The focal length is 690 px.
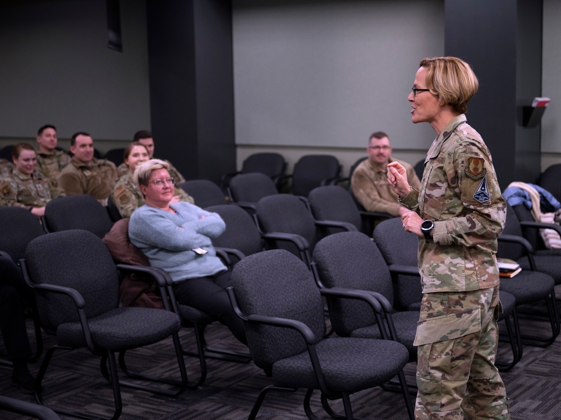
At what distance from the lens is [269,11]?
7414mm

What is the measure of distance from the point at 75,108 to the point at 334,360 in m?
7.20

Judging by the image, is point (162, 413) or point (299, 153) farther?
point (299, 153)

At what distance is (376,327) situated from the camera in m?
3.13

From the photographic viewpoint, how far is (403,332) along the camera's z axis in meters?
2.99

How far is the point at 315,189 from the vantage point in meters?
5.08

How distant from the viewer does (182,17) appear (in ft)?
23.1

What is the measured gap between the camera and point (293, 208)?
4.80 metres

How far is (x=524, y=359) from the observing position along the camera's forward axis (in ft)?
12.5

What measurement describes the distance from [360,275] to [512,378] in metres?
1.02

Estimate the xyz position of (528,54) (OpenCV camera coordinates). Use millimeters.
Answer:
(2073, -1301, 5801)

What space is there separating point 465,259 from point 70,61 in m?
7.77

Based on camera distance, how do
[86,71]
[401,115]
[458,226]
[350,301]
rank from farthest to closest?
[86,71] > [401,115] > [350,301] > [458,226]

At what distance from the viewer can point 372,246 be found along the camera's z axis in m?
3.38

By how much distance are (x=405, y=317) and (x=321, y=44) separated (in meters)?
4.52

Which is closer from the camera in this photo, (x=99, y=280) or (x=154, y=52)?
(x=99, y=280)

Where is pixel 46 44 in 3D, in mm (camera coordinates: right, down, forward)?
(-3082, -2178, 9117)

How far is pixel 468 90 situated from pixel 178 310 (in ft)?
6.28

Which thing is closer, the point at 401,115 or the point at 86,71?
the point at 401,115

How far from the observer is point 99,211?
4.76m

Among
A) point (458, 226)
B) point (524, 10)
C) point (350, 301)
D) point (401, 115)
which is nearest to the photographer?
point (458, 226)

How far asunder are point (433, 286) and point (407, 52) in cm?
488

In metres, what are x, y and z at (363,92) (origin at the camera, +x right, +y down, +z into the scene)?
(0.84, -1.18, 7.00)
